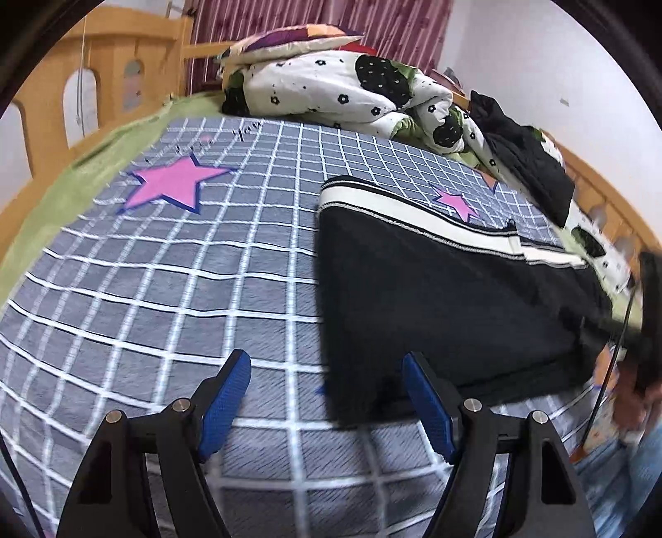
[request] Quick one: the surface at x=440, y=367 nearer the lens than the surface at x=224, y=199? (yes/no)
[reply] yes
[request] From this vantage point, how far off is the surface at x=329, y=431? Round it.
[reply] 13 cm
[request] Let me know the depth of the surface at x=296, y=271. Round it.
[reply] 21 cm
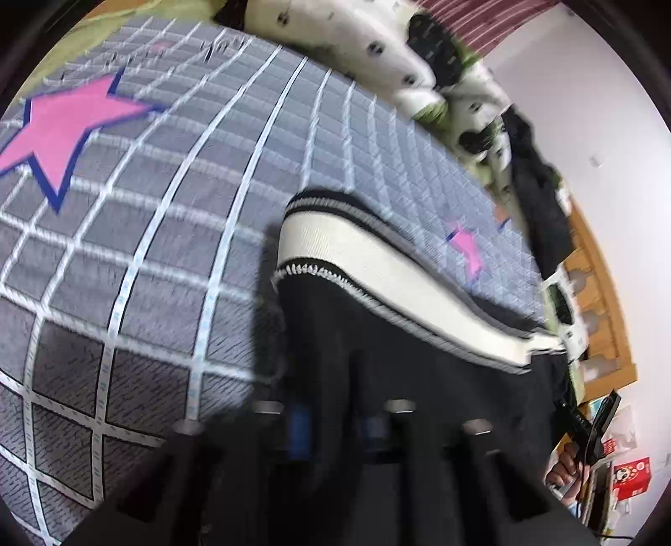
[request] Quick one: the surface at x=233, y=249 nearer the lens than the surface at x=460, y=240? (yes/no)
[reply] yes
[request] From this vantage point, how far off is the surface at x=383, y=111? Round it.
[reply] 33 cm
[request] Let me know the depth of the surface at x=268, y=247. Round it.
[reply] 14 cm
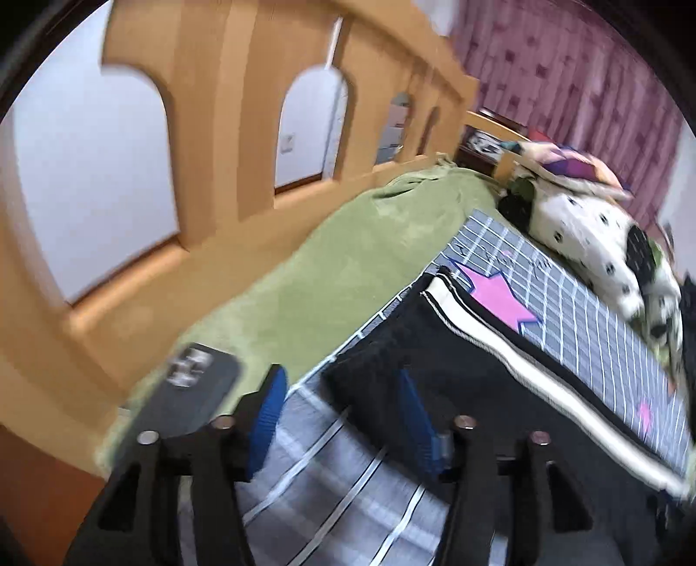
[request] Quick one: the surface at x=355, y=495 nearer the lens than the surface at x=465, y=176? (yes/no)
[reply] yes
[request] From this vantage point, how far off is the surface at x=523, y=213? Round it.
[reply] 58 cm
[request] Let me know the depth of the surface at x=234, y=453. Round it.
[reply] 7 cm
